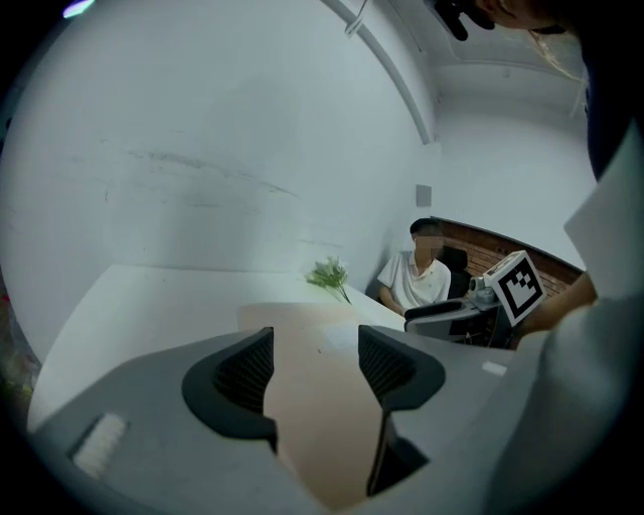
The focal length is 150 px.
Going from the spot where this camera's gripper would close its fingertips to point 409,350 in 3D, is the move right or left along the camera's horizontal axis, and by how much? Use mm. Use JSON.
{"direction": "right", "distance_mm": 32}

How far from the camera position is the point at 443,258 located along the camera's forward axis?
114.3 centimetres

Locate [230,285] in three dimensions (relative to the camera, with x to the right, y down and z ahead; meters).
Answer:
(-0.248, 0.083, 0.384)

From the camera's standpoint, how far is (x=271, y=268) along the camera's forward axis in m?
0.539

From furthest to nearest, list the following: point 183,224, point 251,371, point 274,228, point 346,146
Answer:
point 346,146
point 274,228
point 183,224
point 251,371

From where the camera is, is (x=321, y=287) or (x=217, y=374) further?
(x=321, y=287)

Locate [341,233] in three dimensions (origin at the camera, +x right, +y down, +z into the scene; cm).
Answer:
(10.7, -10.9, 74.5)

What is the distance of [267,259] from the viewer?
20.44 inches

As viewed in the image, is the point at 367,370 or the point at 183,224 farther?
the point at 183,224

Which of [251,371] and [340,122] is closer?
[251,371]

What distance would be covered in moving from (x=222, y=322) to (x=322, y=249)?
0.506m

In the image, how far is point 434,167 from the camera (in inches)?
50.30

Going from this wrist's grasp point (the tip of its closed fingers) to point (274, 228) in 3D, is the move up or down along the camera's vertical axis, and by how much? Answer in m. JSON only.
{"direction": "up", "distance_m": 0.145}

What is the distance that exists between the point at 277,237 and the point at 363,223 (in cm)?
53.4

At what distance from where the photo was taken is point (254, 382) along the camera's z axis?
64 millimetres

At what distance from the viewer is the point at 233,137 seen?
322mm

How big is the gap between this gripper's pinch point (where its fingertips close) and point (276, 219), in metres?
0.452

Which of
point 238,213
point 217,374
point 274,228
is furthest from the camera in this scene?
point 274,228

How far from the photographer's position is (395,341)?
0.066 metres

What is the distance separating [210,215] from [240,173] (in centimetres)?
14.7

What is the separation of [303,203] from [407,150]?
1.090 m

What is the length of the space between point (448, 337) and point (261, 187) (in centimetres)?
53.7

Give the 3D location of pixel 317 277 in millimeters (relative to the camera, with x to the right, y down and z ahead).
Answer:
(-10, 79, 552)

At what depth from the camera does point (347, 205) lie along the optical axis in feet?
2.337

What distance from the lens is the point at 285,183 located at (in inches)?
18.64

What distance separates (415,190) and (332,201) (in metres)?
1.175

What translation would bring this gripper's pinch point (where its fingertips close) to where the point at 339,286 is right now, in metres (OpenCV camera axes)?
(0.070, 0.070, 0.490)
